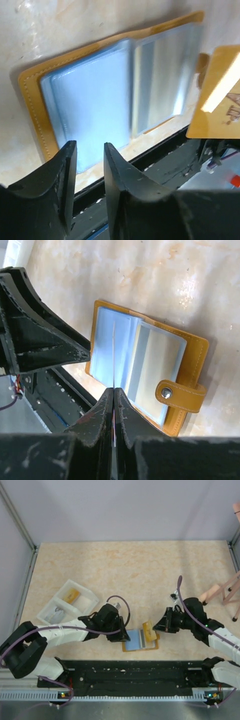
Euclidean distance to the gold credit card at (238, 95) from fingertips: 0.10 m
